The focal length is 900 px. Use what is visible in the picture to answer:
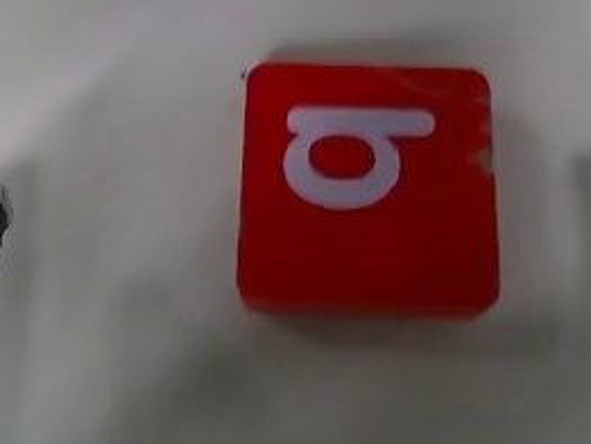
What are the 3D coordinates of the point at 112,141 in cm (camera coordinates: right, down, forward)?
(-2.5, -1.1, 12.0)

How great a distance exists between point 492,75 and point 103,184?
0.054 meters

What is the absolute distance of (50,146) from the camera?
0.120 m

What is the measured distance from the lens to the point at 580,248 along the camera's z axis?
4.53 inches

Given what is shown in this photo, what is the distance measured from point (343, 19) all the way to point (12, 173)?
0.050m

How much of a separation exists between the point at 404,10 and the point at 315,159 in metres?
0.030

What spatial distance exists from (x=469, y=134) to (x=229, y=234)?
1.29 inches

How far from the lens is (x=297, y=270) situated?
10.6 centimetres

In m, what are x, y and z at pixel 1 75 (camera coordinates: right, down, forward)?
(-0.041, -0.021, 0.123)

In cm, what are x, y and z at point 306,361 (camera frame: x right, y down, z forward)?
(0.1, 1.7, 11.3)

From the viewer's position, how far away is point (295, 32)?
124 millimetres

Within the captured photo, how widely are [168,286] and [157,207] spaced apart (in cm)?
1.1

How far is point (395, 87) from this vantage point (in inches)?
4.38

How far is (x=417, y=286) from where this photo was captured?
105mm

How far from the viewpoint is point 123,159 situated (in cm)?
11.9

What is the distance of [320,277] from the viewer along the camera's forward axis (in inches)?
4.15

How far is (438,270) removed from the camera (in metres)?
0.105

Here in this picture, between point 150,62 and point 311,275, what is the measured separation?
4.0 cm
